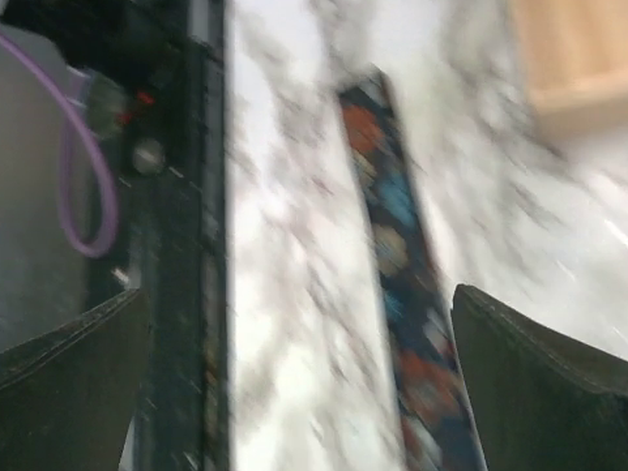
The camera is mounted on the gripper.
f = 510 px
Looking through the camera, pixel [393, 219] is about 11.7 inches away.
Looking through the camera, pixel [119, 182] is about 17.3 inches away.
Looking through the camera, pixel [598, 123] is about 9.7 inches away.
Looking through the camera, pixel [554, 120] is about 9.5 inches away.
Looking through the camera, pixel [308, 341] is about 12.7 inches away.
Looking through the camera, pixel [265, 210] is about 14.2 inches away.
